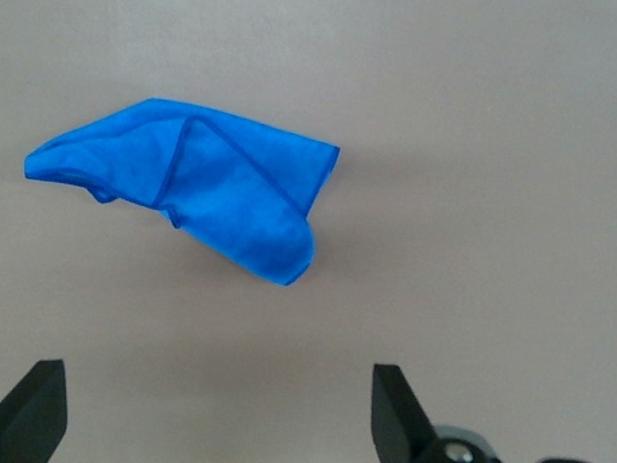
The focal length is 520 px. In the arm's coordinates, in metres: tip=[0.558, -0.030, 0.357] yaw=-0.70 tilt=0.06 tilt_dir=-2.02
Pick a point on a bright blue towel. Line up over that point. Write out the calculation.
Bright blue towel: at (237, 182)
Where the gripper would land: (238, 185)
Offset right in the picture ≈ -0.001 m
Offset up in the picture ≈ 0.002 m
Picture right, in the arm's axes = (cos(yaw), sin(yaw)) = (cos(-0.70), sin(-0.70)) = (0.765, -0.644)
Picture up, in the arm's axes = (-sin(yaw), cos(yaw)) = (0.644, 0.765)
Move = offset right × picture right + offset up × picture up = -0.001 × (0.765, -0.644) + 0.002 × (0.644, 0.765) = (0.001, 0.002) m
Target = tip + move = (0.558, -0.030) + (0.001, 0.002) = (0.559, -0.028) m
Length of the move = √(0.001² + 0.002²) = 0.002 m
Lined up before the move (within 0.02 m)? 0.002 < 0.02, so yes
